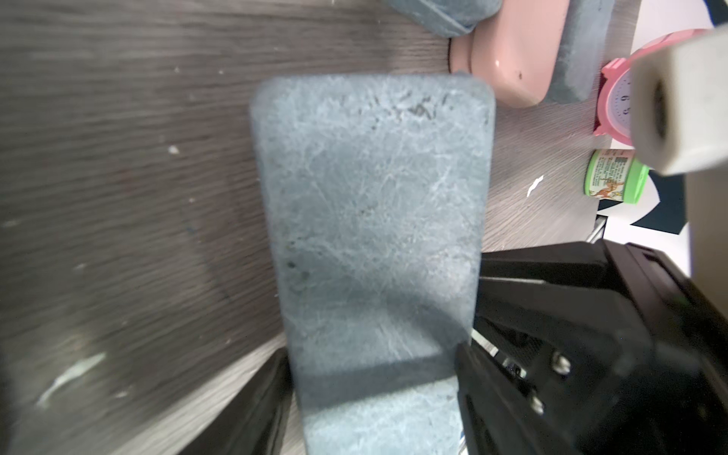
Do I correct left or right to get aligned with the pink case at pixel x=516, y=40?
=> Right
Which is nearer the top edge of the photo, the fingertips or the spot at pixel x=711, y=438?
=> The fingertips
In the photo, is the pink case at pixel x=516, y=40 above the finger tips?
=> Yes
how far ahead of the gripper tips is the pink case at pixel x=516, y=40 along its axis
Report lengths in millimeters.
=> About 77 mm
